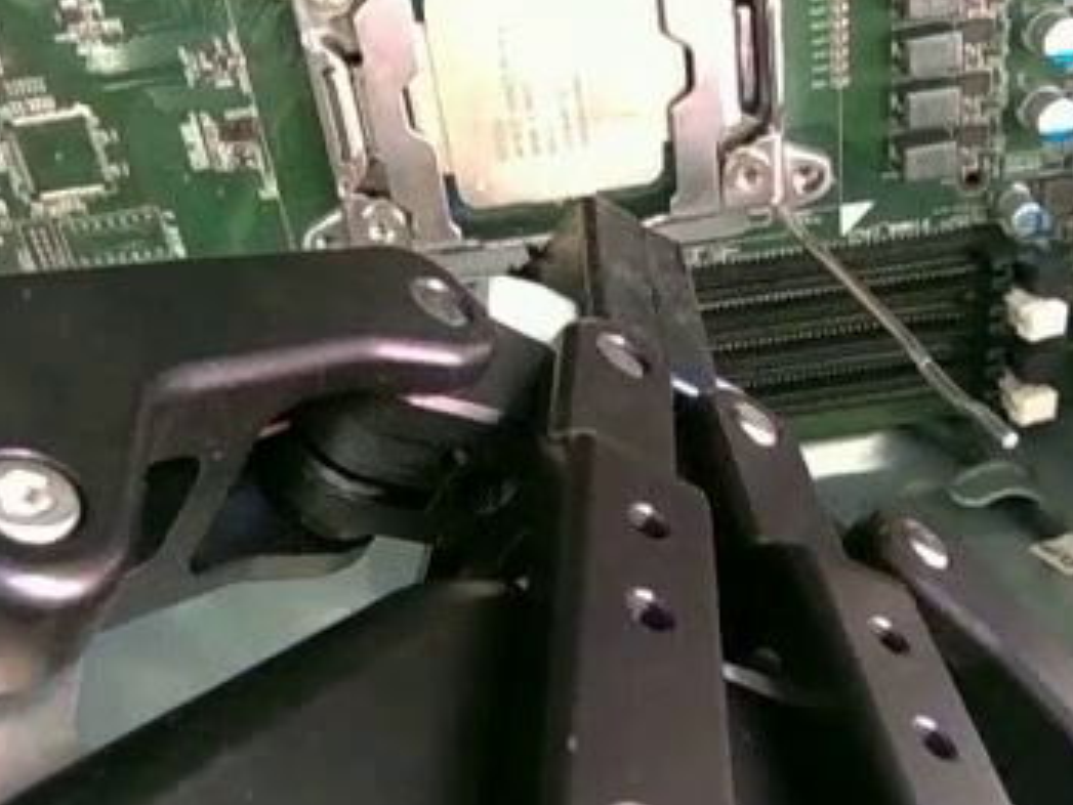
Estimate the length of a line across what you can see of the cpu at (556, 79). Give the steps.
Physical size ≈ 4.8 cm
Opposite edges: (414, 106), (680, 57)
Apparent size = sqrt((680 - 414)^2 + (106 - 57)^2) = 270 px
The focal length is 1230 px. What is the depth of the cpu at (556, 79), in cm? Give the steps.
Depth = focal length * physical size / apparent size = 1230 * 4.8 / 270 = 21.9 cm
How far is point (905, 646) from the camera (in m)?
0.093
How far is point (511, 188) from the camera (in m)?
0.226
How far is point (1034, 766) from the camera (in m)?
0.099
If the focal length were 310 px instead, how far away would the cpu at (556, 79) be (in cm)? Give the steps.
Depth = focal length * physical size / apparent size = 310 * 4.8 / 270 = 5.5 cm
